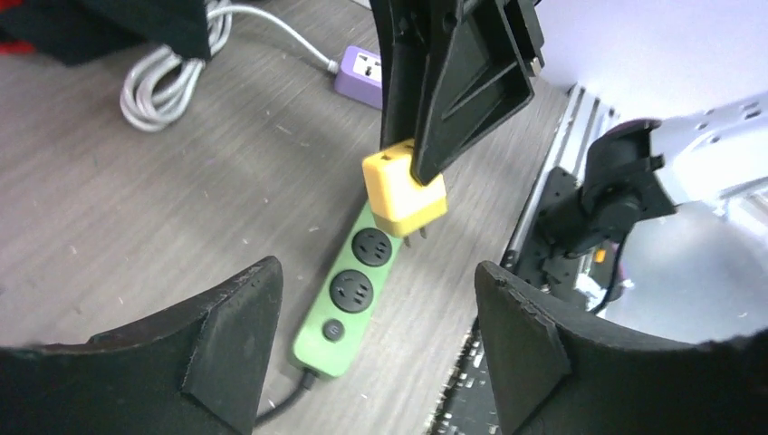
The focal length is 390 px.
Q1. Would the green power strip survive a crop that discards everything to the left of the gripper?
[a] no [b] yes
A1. a

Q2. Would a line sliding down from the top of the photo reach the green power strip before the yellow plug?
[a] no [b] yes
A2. a

